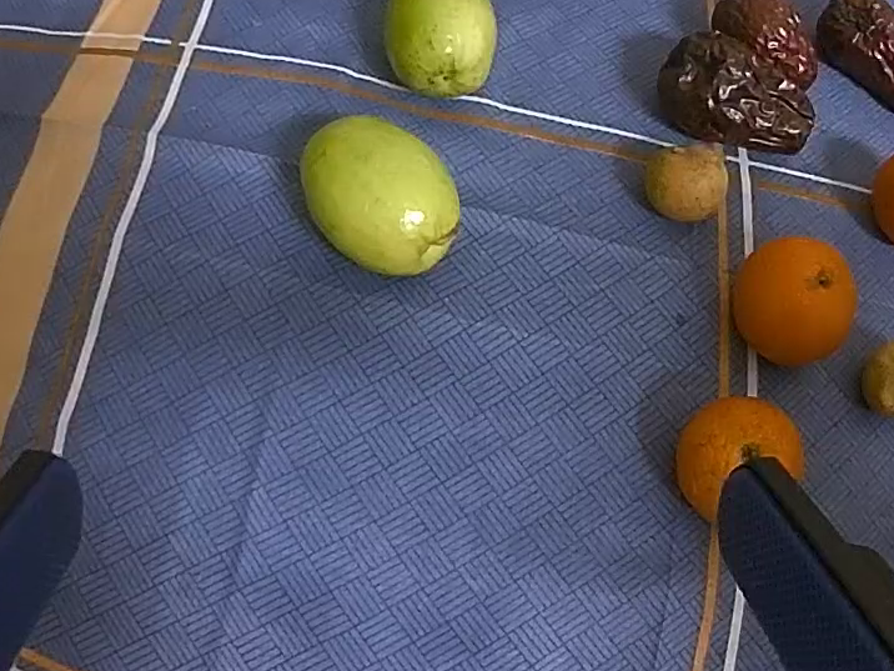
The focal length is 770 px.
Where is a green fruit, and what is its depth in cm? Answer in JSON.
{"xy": [376, 184], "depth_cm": 20.9}
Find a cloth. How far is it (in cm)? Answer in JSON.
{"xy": [396, 669], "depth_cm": 18.0}
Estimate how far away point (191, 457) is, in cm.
20.6
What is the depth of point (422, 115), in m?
0.26
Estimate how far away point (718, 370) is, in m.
0.21
